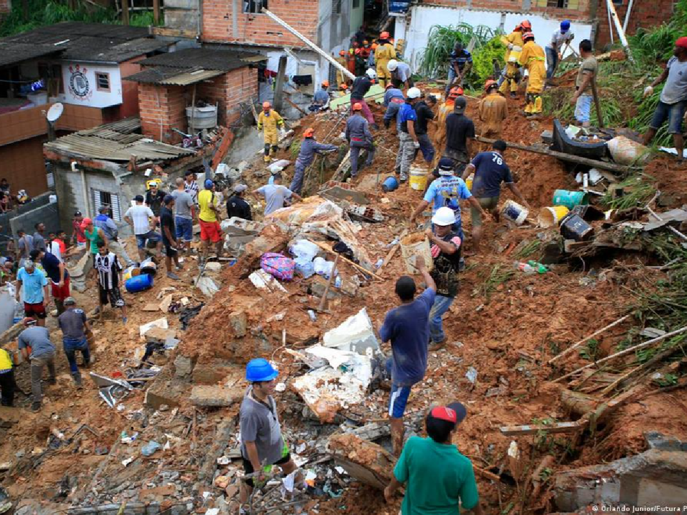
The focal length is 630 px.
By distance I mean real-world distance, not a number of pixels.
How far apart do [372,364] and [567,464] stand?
2.27m

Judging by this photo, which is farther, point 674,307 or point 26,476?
point 26,476

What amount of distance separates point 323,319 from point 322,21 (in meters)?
16.1

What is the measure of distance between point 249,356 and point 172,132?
1284cm

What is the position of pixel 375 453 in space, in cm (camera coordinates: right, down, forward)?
(26, 158, 510)

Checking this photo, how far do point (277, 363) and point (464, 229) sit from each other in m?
3.76

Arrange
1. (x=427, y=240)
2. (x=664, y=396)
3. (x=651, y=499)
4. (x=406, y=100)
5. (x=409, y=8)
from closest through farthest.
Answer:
1. (x=651, y=499)
2. (x=664, y=396)
3. (x=427, y=240)
4. (x=406, y=100)
5. (x=409, y=8)

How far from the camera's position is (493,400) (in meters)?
5.99

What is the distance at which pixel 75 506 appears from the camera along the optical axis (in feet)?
20.7

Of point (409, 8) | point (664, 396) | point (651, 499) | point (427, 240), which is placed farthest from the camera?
point (409, 8)

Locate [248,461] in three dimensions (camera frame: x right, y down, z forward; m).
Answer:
(-0.80, 1.71, 5.31)

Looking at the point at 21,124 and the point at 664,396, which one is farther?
the point at 21,124

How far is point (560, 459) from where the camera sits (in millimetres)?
4965

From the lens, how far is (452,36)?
18.0 meters

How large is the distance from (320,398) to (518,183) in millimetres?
6017

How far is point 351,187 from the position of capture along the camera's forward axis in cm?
1171

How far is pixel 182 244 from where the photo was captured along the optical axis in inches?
480

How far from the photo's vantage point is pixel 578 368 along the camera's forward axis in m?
5.82

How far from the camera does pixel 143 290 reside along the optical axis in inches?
448

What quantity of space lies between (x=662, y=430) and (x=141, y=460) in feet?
16.4

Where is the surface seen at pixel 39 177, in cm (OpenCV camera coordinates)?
(-1078, -283, 2238)

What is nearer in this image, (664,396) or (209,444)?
(664,396)

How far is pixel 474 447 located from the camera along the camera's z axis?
5.30 metres
